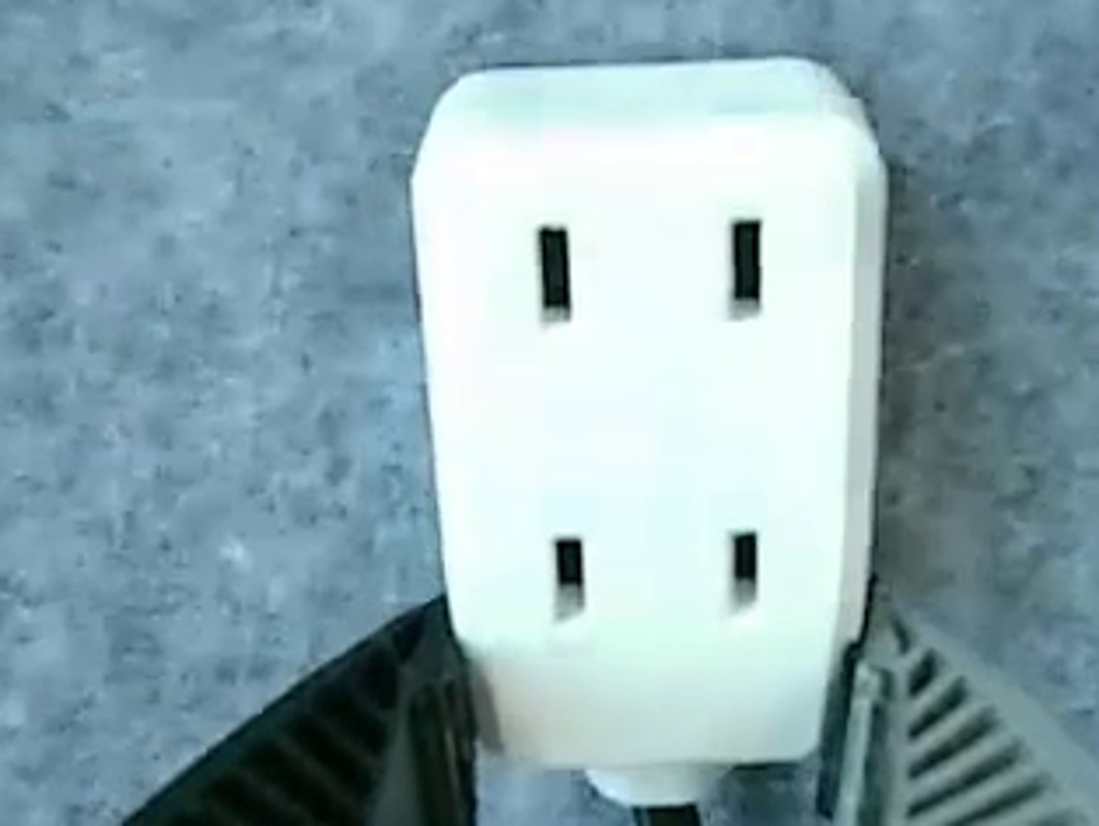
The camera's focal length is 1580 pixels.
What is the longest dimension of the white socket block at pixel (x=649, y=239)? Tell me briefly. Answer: I'd guess 5.9cm.
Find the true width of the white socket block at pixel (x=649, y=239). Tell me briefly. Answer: About 3.2cm, judging by the image.
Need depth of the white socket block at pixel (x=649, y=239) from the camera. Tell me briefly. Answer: It's about 10.7cm away.
